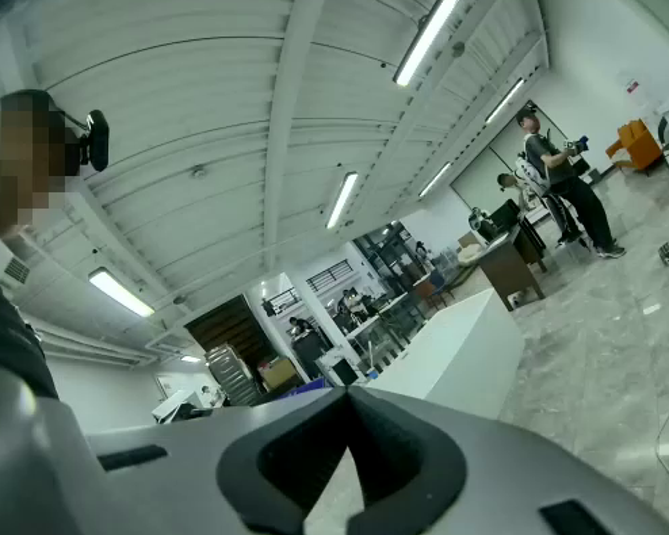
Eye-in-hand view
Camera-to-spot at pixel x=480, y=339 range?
Approximately 3.5 feet.

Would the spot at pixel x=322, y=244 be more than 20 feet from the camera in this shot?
No.

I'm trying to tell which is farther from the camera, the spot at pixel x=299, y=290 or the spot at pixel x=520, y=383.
The spot at pixel x=299, y=290.

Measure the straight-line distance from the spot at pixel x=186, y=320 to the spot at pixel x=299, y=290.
Approximately 7.0 feet.

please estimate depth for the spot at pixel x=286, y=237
Approximately 11.8 feet.

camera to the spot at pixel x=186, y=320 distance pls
Approximately 10.1 feet.

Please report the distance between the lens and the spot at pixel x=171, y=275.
Approximately 7.8 feet.

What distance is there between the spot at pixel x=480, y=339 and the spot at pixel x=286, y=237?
Approximately 10.6 feet.

